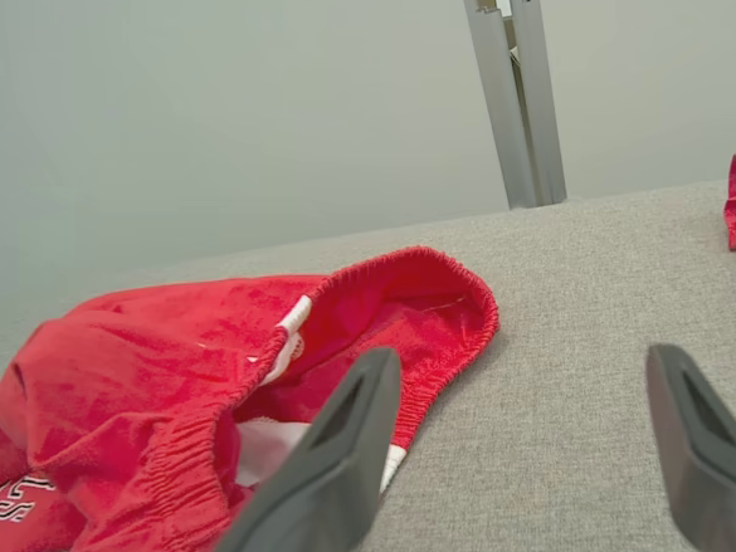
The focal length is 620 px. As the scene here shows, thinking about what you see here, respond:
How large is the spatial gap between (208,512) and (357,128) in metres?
0.642

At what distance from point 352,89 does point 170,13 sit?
0.215 m

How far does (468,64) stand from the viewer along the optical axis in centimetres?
70.5

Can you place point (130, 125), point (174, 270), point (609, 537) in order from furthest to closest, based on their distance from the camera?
point (130, 125), point (174, 270), point (609, 537)

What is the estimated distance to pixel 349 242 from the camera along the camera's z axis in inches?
19.48

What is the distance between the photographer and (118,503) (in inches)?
7.47

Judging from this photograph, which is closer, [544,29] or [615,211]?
[615,211]

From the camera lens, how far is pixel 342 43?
2.393ft

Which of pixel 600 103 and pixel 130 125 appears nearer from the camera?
pixel 600 103

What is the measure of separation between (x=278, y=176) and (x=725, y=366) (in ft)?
2.191

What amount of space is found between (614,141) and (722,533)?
27.76 inches

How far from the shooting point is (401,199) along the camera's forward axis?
0.808 meters

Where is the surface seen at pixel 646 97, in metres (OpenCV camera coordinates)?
(0.311, -0.204, 0.668)

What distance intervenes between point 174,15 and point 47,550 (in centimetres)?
65.0

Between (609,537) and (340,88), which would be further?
(340,88)

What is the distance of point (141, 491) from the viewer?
192 millimetres

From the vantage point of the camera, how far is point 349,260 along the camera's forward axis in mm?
455

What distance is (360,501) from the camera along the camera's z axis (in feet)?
0.275

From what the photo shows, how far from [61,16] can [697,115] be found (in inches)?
28.98

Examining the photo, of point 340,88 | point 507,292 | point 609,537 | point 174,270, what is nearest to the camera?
point 609,537

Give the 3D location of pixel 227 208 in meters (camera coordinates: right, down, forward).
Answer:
(-0.179, -0.087, 0.876)

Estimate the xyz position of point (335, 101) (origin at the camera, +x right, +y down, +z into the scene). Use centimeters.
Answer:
(-3.5, -20.4, 76.7)

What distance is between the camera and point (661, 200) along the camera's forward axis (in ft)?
1.345
